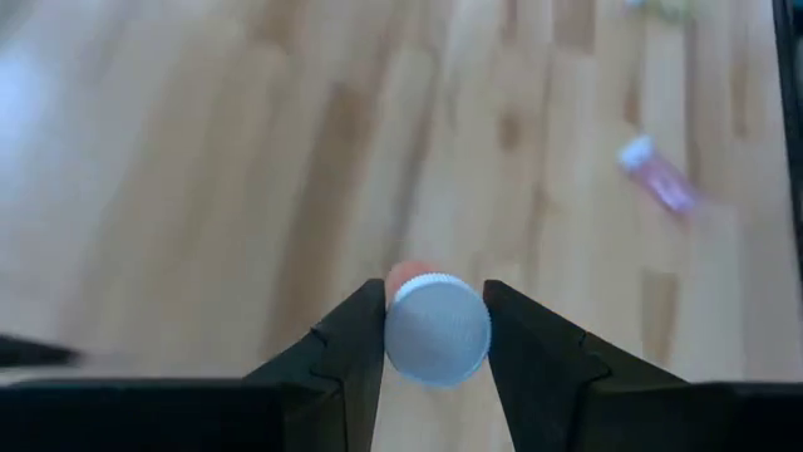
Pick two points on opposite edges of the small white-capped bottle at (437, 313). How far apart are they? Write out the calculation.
Physical size: about 2.7 cm
Edge pixels: (436, 386), (439, 272)
Apparent size = sqrt((439 - 436)^2 + (386 - 272)^2) = 114 px
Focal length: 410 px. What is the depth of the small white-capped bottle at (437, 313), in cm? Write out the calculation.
Distance from the camera = focal length * physical size / apparent size = 410 * 2.7 / 114 = 9.7 cm
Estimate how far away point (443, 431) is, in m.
0.26
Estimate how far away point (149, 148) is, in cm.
29.8
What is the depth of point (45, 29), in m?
0.32
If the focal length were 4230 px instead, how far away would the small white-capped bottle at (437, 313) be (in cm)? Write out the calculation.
Distance from the camera = focal length * physical size / apparent size = 4230 * 2.7 / 114 = 100.2 cm
